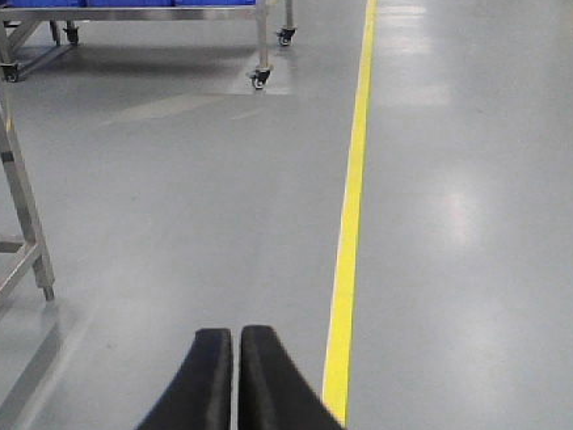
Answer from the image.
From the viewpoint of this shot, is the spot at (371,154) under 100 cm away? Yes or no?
no

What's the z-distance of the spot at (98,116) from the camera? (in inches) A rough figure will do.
116 in from the camera.

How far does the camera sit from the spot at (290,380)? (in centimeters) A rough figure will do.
That's 10 cm.

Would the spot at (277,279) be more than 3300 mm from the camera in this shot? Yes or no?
no

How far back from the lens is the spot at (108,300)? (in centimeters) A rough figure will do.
About 175 cm.

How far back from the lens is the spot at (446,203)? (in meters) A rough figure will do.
The camera is 2.16 m from the spot at (446,203).

